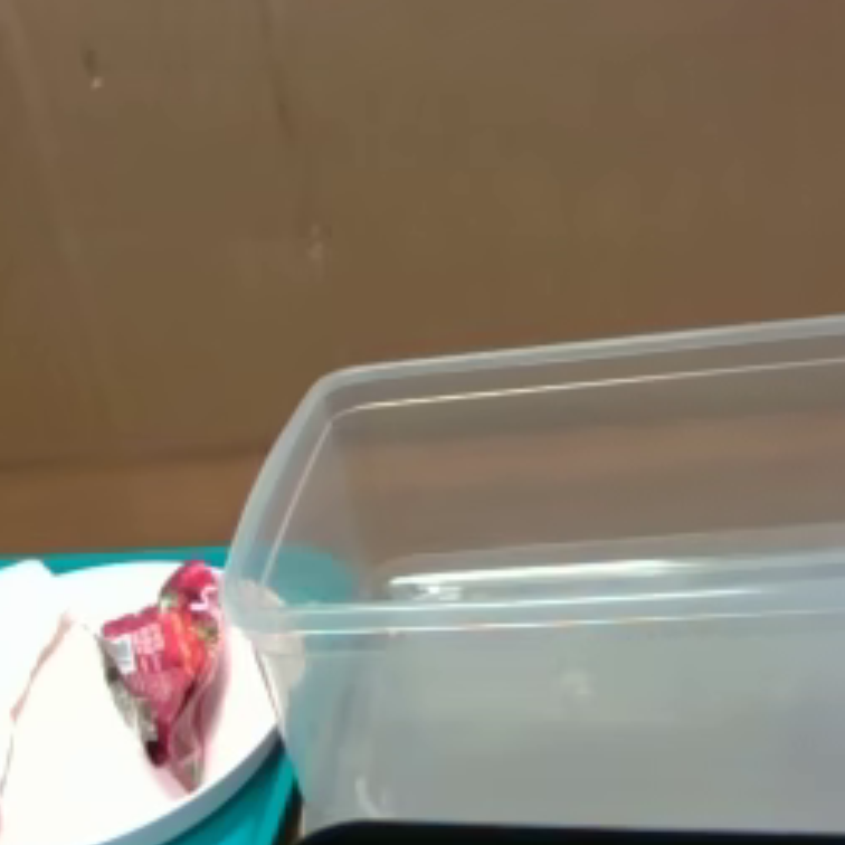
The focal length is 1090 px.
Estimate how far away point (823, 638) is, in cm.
26.4
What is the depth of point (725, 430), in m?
0.437
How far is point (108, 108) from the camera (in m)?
0.592
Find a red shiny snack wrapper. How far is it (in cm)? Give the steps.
Location: (165, 648)
Opposite edges: (108, 675), (222, 675)
Span in pixels = 222 - 108 = 114 px
Real span: about 4.6 cm
Distance = focal length * real span / span in pixels = 1090 * 4.6 / 114 = 44.0 cm
